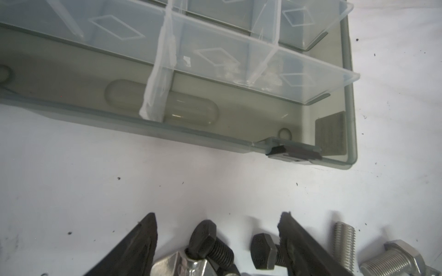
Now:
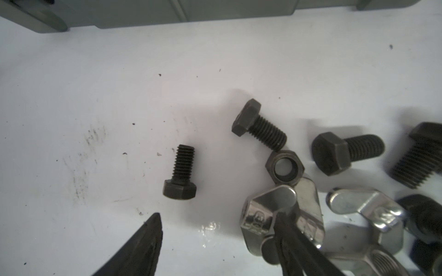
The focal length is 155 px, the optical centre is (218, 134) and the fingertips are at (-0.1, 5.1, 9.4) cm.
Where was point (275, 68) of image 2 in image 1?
[229, 187]
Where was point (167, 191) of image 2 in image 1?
out of view
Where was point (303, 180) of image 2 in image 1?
out of view
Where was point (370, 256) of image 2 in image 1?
out of view
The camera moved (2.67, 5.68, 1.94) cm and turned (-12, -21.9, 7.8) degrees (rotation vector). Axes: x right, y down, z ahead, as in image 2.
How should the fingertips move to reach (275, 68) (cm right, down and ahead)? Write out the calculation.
Same point in image 1: (229, 187)
Lens distortion: small, but non-square pixels can throw off triangulation
Depth ≈ 10.9 cm
Right of the camera ≈ 4.0 cm
Down from the camera ≈ -4.3 cm
Offset = (right, down, depth) - fingertips = (4.0, -4.3, 10.9) - (-0.1, 5.1, 9.4) = (4.1, -9.4, 1.5) cm
Between the fingers? no
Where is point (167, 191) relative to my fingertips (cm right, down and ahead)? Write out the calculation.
Same point in image 1: out of view, so can't triangulate
Depth ≈ 10.1 cm
Right of the camera ≈ -3.3 cm
Down from the camera ≈ 3.5 cm
Offset = (right, down, depth) - fingertips = (-3.3, 3.5, 10.1) - (-0.1, 5.1, 9.4) = (-3.2, -1.6, 0.7) cm
Between the fingers? maybe
